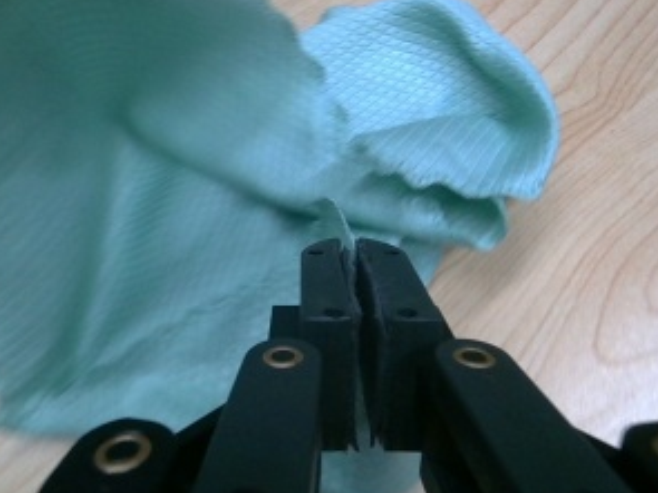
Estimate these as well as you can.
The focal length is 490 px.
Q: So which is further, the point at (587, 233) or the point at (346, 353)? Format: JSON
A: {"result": "point at (587, 233)"}
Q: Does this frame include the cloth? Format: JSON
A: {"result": true}
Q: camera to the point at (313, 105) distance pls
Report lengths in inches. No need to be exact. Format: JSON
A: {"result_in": 5}
